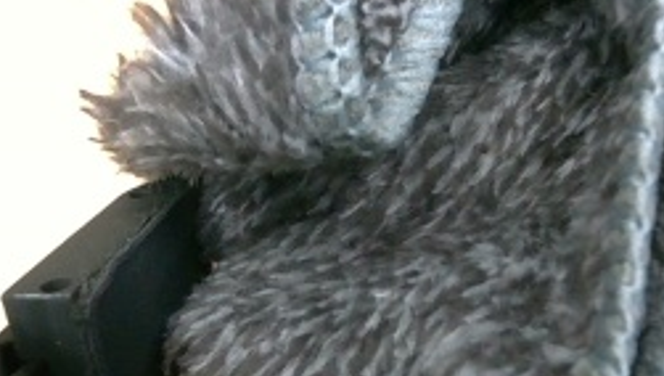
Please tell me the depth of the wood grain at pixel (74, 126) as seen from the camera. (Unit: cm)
Wood grain not found.
